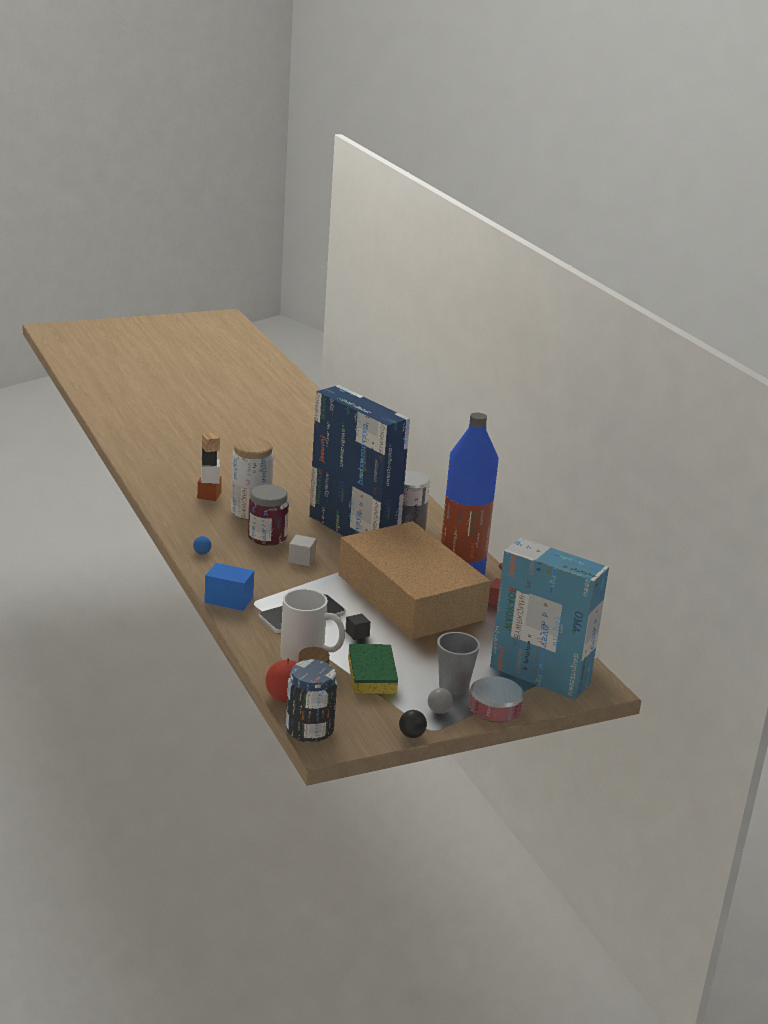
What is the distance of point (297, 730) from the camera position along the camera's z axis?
2.15 meters

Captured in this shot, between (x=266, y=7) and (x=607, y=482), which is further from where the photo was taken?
(x=266, y=7)

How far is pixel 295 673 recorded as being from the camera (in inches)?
83.83

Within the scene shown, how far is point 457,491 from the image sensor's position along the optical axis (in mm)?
2565

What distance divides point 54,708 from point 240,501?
1.21 metres

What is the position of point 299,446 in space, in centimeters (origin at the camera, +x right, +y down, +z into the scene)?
(-18.4, -14.2, 312.7)

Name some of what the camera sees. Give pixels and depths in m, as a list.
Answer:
- box (357, 462): 2.675 m

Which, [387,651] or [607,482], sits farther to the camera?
[607,482]

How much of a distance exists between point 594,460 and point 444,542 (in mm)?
415

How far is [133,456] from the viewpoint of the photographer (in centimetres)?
302.0

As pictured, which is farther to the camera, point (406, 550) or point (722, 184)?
point (722, 184)

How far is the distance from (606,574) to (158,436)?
1231 mm

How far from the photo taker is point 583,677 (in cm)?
231.4

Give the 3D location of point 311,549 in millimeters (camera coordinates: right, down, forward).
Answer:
(-133, 69, 2640)

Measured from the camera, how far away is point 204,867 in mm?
3205

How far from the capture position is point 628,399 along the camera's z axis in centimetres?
272.1

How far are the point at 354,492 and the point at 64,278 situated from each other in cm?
326.8

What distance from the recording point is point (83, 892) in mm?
3106
